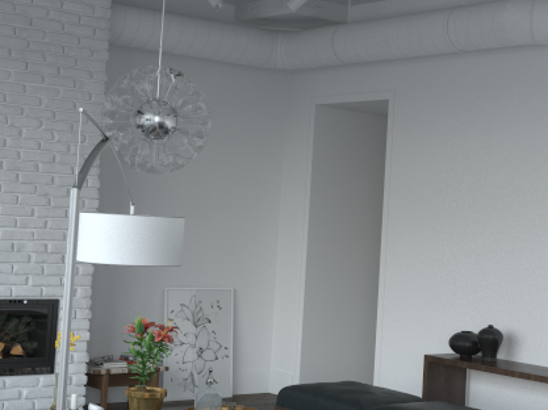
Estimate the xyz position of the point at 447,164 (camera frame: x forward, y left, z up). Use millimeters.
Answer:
(8346, -1253, 289)

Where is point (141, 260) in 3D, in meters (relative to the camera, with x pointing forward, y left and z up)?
(4.74, 0.53, -0.22)

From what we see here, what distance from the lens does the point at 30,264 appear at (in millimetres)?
8132

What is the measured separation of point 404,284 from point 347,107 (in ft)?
5.85

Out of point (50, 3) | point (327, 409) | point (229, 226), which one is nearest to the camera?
point (327, 409)

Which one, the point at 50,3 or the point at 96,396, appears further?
the point at 96,396

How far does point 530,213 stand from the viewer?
7.67 m

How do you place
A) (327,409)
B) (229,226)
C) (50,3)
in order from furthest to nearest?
(229,226)
(50,3)
(327,409)

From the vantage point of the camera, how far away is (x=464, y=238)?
26.8 ft

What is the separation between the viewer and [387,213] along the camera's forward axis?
8.88 meters

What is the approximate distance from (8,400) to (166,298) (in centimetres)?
169

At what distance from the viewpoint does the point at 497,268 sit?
7.89 metres

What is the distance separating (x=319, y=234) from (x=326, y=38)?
1.76 metres

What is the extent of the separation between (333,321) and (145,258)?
17.3ft

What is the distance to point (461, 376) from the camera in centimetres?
799

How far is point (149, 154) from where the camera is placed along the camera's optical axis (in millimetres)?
5923

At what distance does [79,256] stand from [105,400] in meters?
3.88

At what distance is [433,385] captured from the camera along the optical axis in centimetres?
784

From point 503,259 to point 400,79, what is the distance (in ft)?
5.77

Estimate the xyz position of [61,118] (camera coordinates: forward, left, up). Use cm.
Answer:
(821, 146, 60)

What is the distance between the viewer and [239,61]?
9.28 m

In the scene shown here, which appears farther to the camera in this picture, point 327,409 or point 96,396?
point 96,396

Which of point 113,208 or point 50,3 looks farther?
point 113,208
